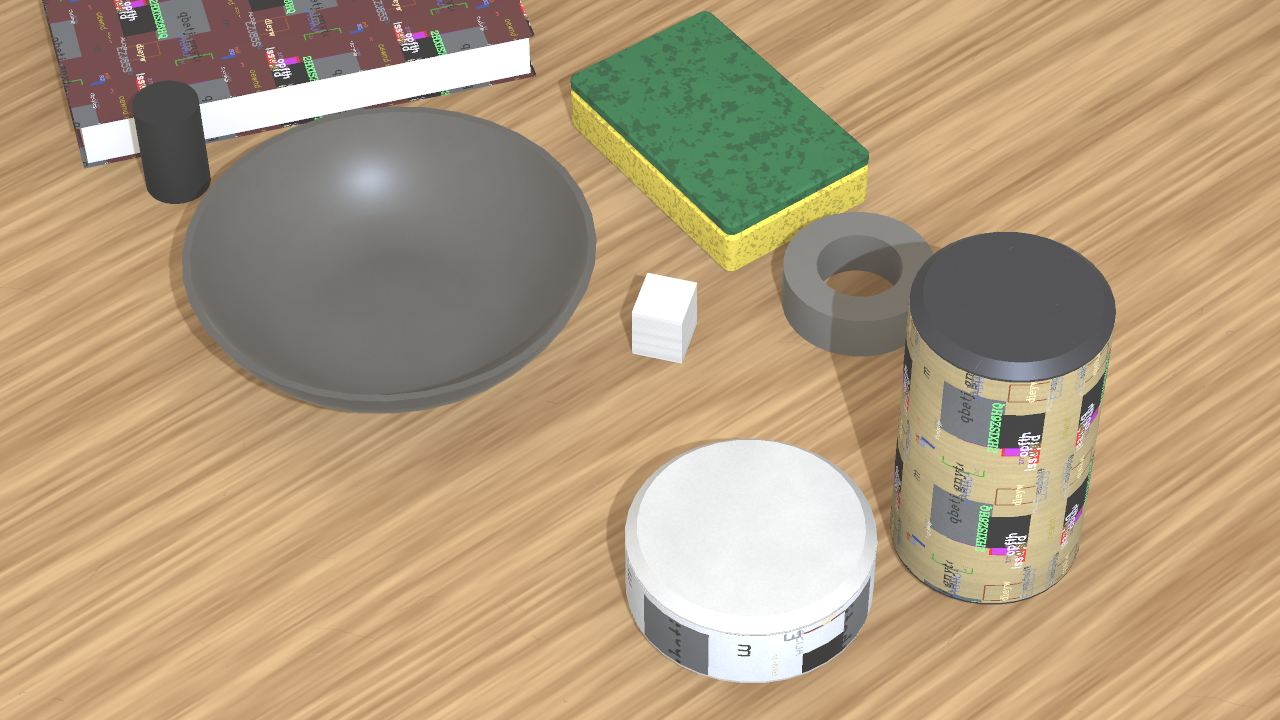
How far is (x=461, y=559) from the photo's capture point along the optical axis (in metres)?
1.05

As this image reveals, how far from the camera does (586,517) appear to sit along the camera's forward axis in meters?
1.06

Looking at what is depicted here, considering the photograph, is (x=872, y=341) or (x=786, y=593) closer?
(x=786, y=593)

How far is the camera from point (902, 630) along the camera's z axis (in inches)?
40.37

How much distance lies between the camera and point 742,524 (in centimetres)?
101.2

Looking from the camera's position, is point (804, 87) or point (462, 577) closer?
point (462, 577)

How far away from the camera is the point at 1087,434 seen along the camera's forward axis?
3.221 ft

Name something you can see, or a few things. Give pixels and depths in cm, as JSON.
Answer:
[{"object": "can", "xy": [999, 415], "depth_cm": 95.6}]

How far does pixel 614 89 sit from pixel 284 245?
0.471 feet

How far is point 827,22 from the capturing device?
4.060 feet

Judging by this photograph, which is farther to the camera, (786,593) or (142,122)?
(142,122)

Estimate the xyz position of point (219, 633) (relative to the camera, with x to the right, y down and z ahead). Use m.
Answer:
(-0.143, 0.093, 1.026)

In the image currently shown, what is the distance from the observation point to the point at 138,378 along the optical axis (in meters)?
1.11

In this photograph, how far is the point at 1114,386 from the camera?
1.10 meters

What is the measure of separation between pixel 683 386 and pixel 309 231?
158mm

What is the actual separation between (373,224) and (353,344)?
60 millimetres

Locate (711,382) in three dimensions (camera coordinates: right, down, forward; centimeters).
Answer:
(2.6, 0.8, 110.3)

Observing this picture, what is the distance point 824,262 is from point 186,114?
0.25 meters
